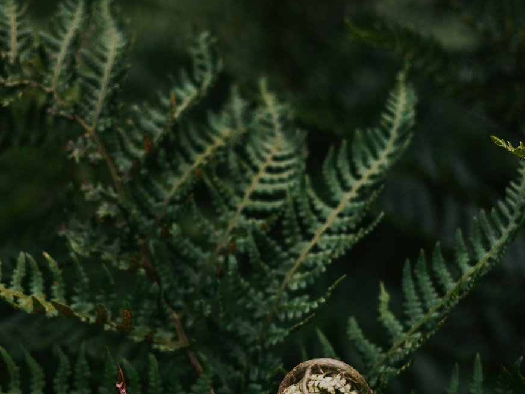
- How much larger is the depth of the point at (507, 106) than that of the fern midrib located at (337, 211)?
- approximately 17.3 cm
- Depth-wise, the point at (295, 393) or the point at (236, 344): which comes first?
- the point at (295, 393)
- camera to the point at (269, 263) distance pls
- approximately 62.8 cm
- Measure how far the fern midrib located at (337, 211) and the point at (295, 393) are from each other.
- approximately 16.4 cm
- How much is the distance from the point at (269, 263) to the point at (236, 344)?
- approximately 4.8 cm
